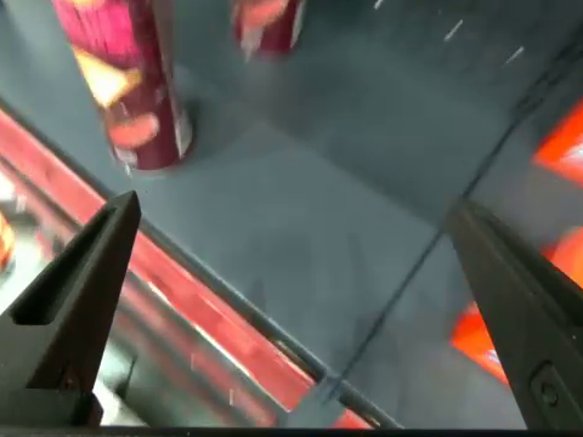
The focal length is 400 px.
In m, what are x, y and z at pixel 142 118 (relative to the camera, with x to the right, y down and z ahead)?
(-0.096, -0.065, 0.250)

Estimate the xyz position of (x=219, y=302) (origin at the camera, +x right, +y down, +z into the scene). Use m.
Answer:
(-0.048, 0.056, 0.261)

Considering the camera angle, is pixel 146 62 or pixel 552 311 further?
pixel 146 62

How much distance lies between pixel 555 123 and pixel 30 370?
402mm

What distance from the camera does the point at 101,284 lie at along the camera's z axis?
9.0cm

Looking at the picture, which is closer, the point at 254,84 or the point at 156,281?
the point at 156,281

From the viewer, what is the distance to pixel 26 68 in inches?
13.19

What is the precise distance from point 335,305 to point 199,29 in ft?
0.965

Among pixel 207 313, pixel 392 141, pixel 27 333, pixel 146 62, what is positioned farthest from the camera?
pixel 392 141

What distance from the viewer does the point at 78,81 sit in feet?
1.088

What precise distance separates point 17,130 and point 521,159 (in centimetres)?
41.6

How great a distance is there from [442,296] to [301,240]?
10.1cm

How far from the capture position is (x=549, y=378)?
0.261ft

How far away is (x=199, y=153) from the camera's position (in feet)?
1.019

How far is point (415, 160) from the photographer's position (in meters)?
0.328

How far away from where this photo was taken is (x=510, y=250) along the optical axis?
9.9cm

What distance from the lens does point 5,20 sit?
365 millimetres

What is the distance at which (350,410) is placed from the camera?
23.4 centimetres

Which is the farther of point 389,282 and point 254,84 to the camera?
point 254,84

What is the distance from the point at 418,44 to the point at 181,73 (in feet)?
0.728

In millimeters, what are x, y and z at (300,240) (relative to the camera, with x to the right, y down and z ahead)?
(6, 16, 283)

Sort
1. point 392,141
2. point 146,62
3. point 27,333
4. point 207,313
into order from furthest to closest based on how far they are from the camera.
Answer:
1. point 392,141
2. point 207,313
3. point 146,62
4. point 27,333

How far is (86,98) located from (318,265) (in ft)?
0.785
